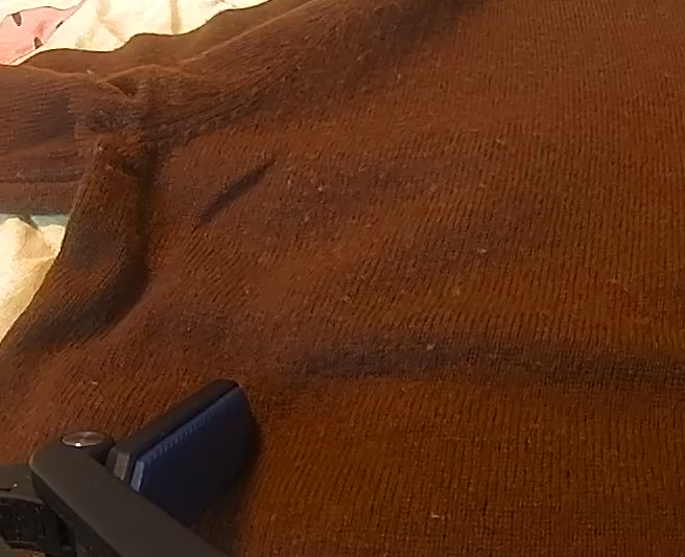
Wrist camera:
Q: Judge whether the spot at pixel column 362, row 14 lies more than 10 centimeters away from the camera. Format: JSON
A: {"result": true}
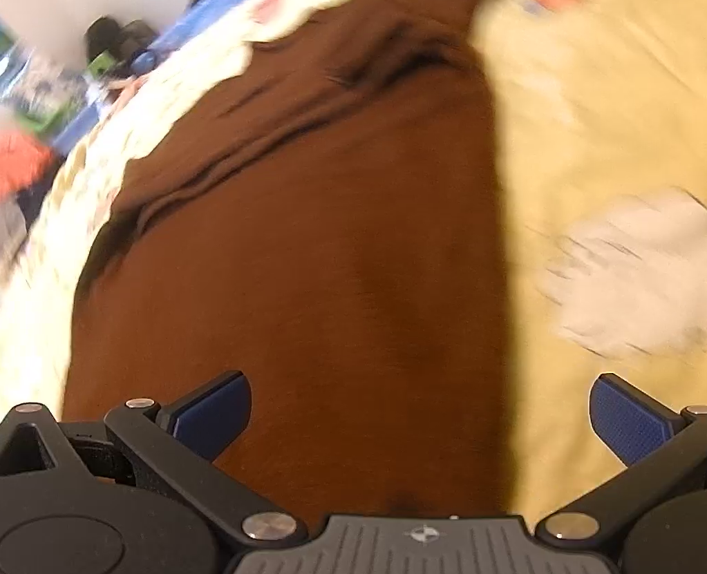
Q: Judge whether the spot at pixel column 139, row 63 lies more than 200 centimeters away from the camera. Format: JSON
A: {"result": false}
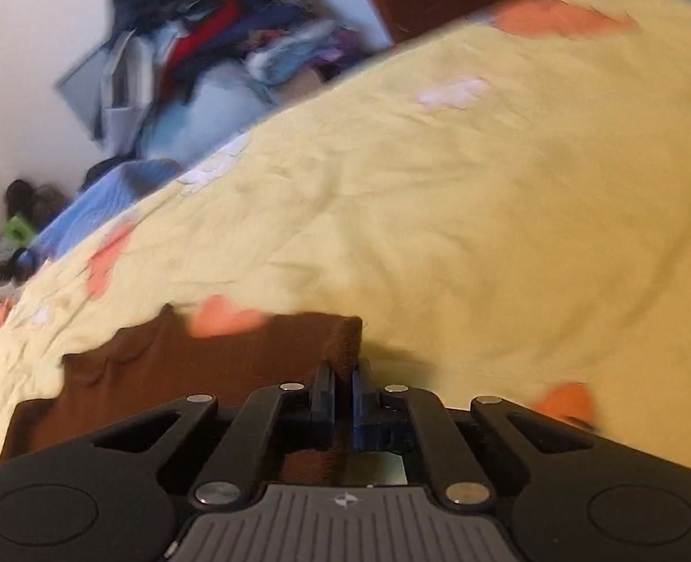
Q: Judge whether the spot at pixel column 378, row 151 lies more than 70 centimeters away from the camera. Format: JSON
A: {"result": false}
